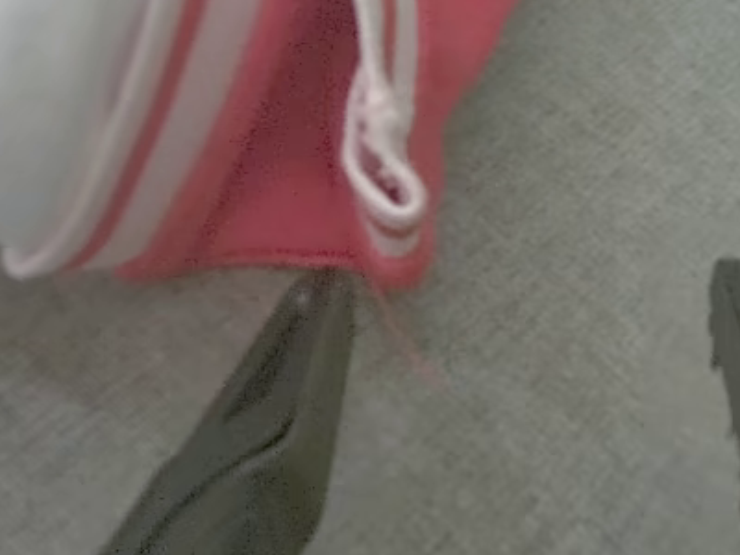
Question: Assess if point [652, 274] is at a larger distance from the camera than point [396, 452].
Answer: Yes.

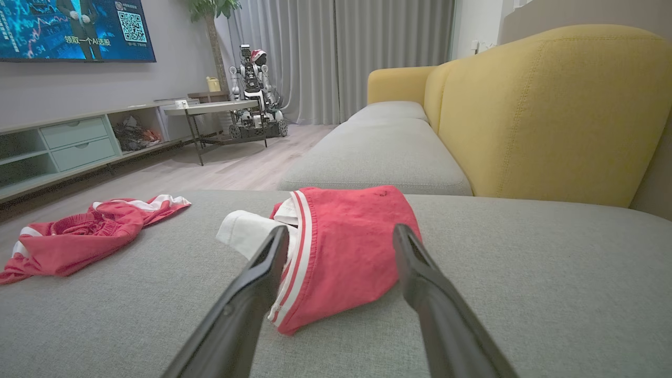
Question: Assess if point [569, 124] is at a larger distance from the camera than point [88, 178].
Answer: No.

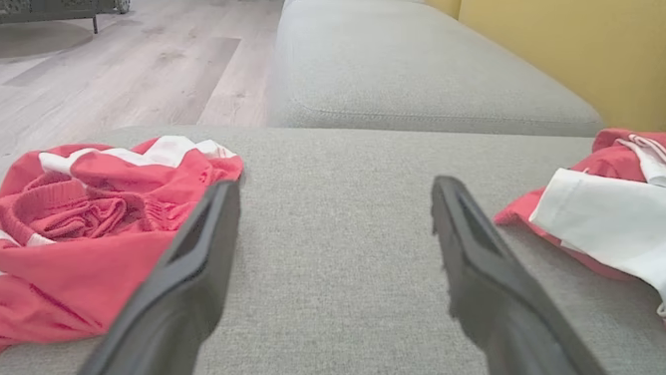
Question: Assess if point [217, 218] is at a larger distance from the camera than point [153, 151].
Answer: No.

